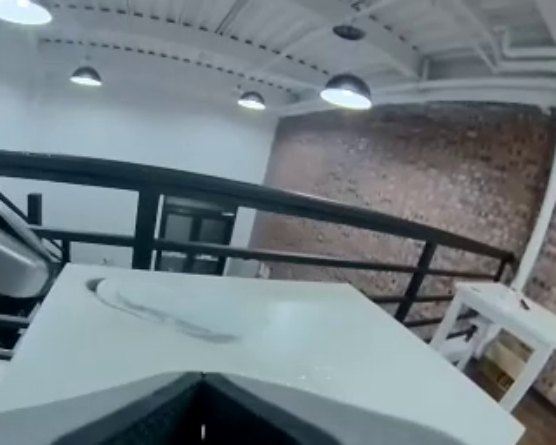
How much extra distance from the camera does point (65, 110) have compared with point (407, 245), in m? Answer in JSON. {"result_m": 0.75}
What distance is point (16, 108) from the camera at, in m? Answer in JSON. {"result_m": 3.12}
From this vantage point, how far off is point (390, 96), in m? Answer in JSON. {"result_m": 3.51}
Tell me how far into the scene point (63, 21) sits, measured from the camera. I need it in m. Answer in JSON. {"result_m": 2.35}
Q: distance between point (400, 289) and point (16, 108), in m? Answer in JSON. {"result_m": 6.78}
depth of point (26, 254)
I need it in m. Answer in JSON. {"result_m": 0.09}
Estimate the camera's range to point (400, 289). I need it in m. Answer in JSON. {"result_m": 3.10}
